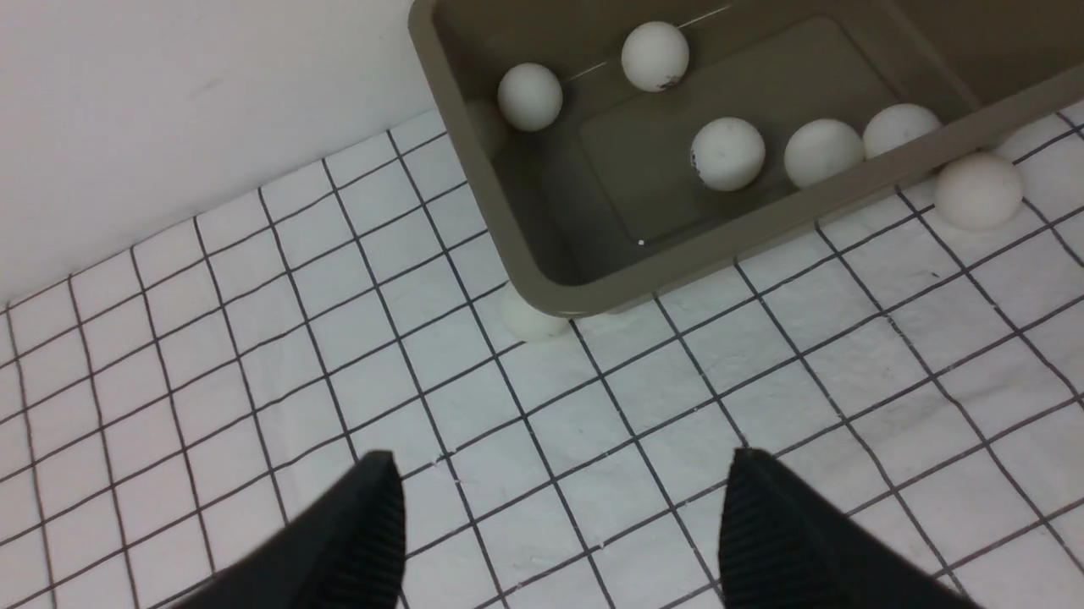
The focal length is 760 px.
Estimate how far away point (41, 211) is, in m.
0.469
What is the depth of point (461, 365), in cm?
43.3
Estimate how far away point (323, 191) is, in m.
0.504
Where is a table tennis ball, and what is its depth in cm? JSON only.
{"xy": [656, 47], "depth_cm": 44.7}
